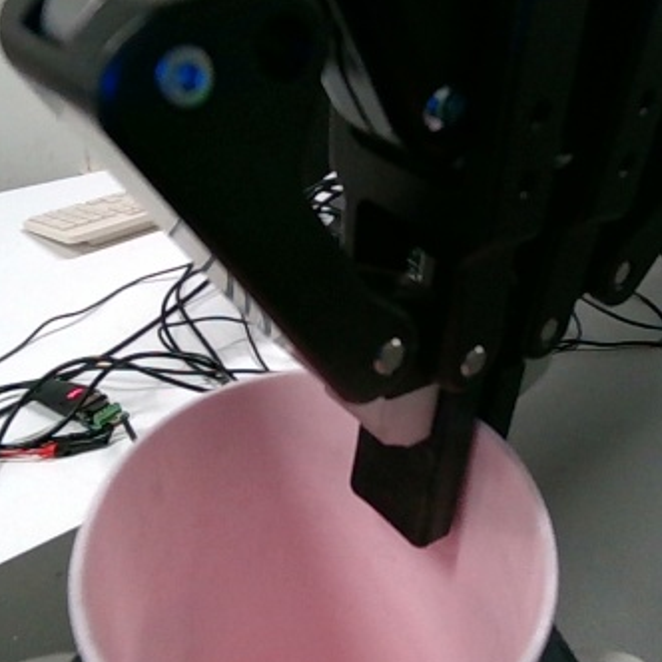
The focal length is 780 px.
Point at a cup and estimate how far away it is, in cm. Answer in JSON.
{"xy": [290, 661], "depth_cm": 16.3}
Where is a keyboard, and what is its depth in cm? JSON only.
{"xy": [104, 218], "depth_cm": 98.6}
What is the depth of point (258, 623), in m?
0.155
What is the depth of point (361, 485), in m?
0.141
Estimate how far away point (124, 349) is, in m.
0.753
